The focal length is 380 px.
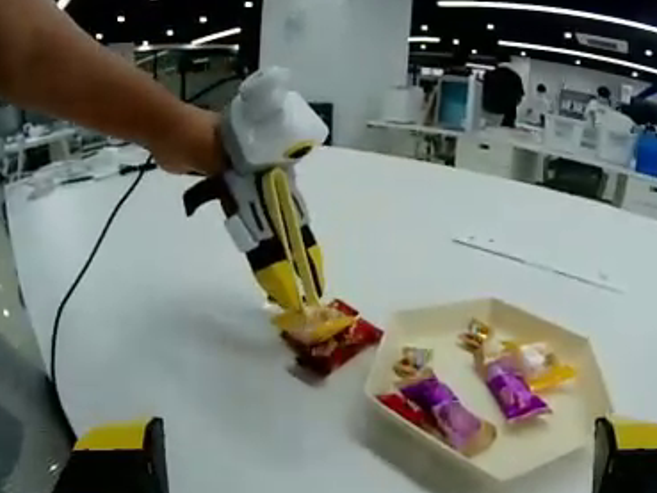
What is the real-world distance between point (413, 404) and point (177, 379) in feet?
0.677

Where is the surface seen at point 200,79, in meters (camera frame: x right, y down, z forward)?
(-2.114, -2.640, 5.352)

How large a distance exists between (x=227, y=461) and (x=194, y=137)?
10.33 inches

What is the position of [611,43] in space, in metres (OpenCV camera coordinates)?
(4.178, -3.233, 3.921)

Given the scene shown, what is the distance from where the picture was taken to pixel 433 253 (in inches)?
21.94

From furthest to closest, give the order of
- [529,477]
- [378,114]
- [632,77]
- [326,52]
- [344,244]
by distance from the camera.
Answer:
[632,77]
[378,114]
[326,52]
[344,244]
[529,477]

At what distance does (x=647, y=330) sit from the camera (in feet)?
1.108

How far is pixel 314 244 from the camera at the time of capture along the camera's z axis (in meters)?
0.363

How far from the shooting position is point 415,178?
1021mm

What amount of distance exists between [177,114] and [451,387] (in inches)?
13.39

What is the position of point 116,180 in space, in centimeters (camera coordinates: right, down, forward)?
(-68.6, -21.1, 106.0)

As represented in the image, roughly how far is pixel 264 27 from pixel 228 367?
11.452ft

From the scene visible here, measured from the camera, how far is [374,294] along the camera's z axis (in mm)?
445

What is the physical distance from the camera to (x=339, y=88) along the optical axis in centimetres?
276.5

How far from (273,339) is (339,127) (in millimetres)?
2737

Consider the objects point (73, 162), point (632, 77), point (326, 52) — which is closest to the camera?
point (73, 162)

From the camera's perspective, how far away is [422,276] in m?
0.486

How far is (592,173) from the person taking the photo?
2583mm

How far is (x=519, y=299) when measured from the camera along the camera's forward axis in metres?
0.424

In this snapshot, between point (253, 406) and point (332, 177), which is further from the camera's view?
point (332, 177)

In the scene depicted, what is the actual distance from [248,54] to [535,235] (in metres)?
5.551

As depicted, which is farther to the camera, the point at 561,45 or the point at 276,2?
the point at 561,45
